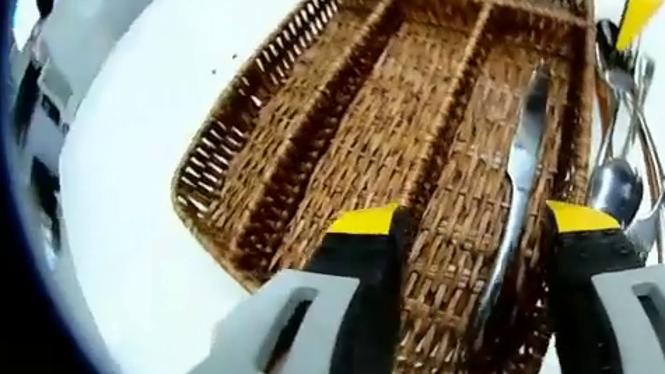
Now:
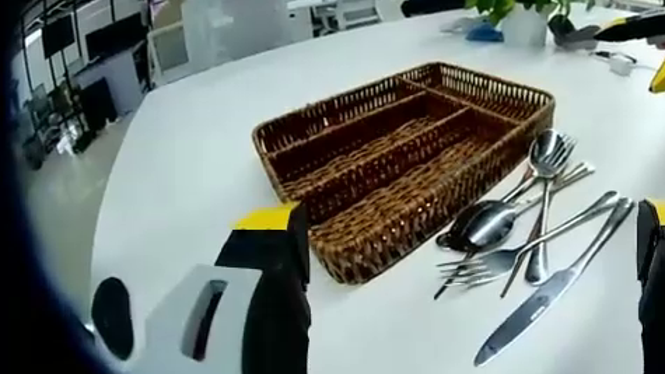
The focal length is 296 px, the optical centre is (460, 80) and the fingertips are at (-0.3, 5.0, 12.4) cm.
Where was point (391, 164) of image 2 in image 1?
[442, 153]
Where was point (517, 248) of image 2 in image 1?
[649, 211]
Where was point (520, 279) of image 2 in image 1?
out of view
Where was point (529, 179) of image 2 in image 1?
[612, 102]
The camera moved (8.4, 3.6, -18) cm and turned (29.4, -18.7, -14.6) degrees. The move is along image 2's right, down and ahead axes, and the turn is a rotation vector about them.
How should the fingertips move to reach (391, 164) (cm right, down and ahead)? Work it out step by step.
Match in image 1: (442, 153)
Lens distortion: small
With the camera's turn undone = (442, 153) rotated by (-29.4, 18.7, 14.6) degrees = (503, 367)
Disparity in y = 367 - 164 = 203 px
Pixels from centre = 367 - 80 = 287 px
Depth = (focal length * move down - pixels from centre * move ahead) / disparity = (296 * 3.6 - 287 * (-18)) / 203 = (1065.6 - (-5166)) / 203 = 6231.6 / 203 = 30.7 cm
Right of the camera ≈ -7.5 cm
Down from the camera ≈ 9.1 cm
Offset = (right, down, depth) - fingertips = (-7.5, 9.1, 30.7) - (-0.3, 5.0, 12.4) = (-7.2, 4.1, 18.3) cm
Between the fingers? no
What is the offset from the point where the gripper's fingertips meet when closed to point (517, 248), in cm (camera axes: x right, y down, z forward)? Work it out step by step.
Match in image 1: (649, 211)
Lens distortion: too large to triangulate
Estimated depth ≈ 22.9 cm
Right of the camera ≈ 5.0 cm
Down from the camera ≈ 14.8 cm
Offset = (right, down, depth) - fingertips = (5.0, 14.8, 22.9) - (-0.3, 5.0, 12.4) = (5.3, 9.8, 10.5) cm
Between the fingers? no
